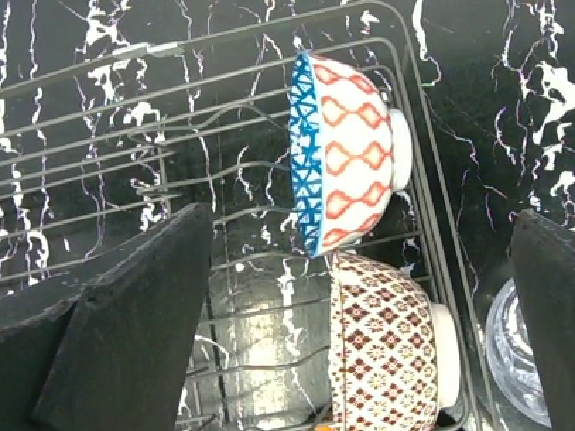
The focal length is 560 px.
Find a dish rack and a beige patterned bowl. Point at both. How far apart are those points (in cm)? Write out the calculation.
Dish rack: pixel (48, 187), depth: about 43.9 cm
Beige patterned bowl: pixel (390, 378), depth: about 25.5 cm
Offset in the image plane: about 27.4 cm
Depth offset = 43.9 - 25.5 = 18.4 cm
Distance = sqrt(offset in the image plane^2 + depth offset^2) = sqrt(27.4^2 + 18.4^2) = 33.0 cm
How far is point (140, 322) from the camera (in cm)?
10.3
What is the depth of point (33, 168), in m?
0.444
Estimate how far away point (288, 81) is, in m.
0.421
